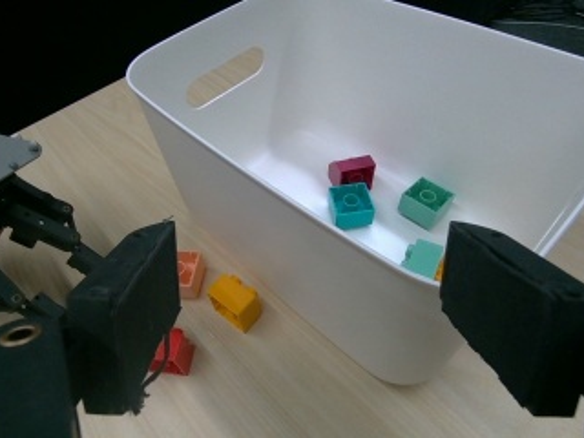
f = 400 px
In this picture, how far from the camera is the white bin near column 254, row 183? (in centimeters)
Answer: It's about 18.4 cm away.
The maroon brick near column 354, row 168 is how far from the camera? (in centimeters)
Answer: It's 33.8 cm away.
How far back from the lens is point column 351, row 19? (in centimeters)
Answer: 30.9 cm or so.
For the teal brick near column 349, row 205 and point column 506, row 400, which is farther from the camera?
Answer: The teal brick near column 349, row 205, by depth.
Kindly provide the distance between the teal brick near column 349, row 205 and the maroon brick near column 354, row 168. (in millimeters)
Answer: Roughly 33 mm in a straight line.
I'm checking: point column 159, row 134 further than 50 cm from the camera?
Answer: nope
